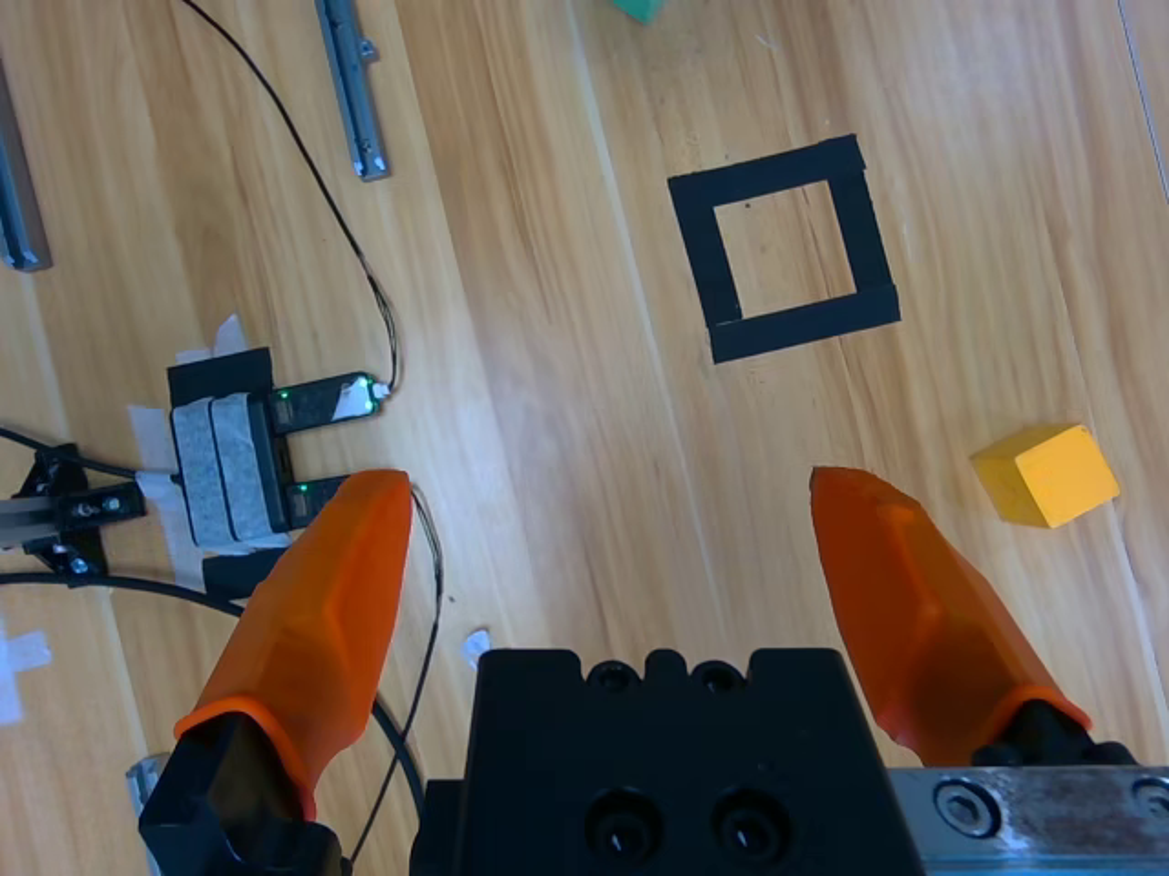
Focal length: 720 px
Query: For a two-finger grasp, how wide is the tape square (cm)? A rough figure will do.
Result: 10 cm.
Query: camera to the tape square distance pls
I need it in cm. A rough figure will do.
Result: 38 cm.
